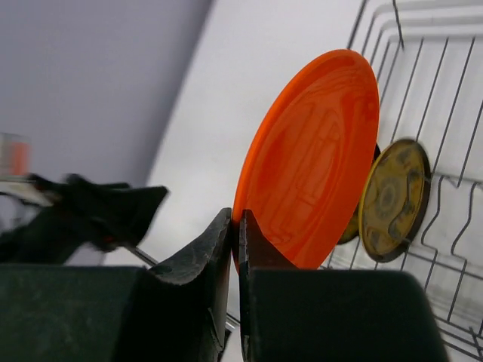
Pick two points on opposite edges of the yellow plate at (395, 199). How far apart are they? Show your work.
Physical size ≈ 15.3 cm
Opposite edges: (376, 260), (413, 140)
Apparent size = √((413 − 376)² + (260 − 140)²) = 126 px
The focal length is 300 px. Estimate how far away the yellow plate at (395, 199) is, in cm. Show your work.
Depth = focal length × physical size / apparent size = 300 × 15.3 / 126 = 36.4 cm
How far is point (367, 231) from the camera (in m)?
0.344
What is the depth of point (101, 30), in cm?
59.8
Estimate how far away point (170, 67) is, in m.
0.740
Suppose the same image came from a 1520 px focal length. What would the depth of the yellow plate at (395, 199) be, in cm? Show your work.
Depth = focal length × physical size / apparent size = 1520 × 15.3 / 126 = 184.6 cm
